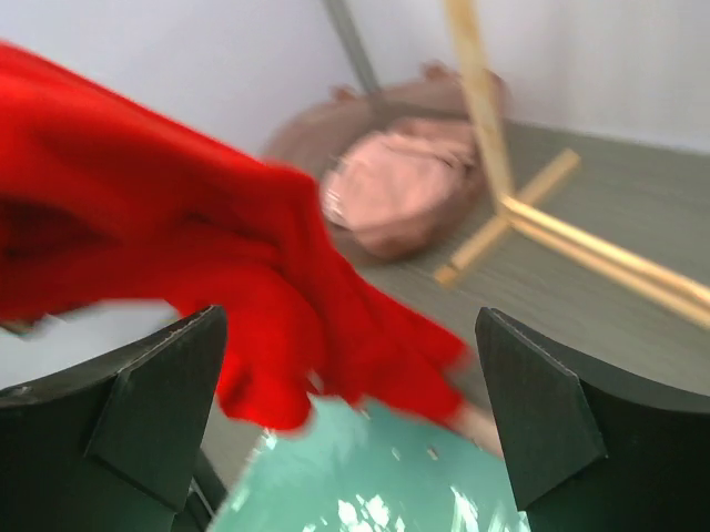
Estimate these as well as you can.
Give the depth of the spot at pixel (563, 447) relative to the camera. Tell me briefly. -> Roughly 8.8 centimeters from the viewpoint.
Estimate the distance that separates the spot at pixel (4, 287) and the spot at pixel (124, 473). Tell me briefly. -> It comes to 17.9 centimeters.
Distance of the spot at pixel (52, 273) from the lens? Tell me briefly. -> I'd estimate 21.7 centimeters.
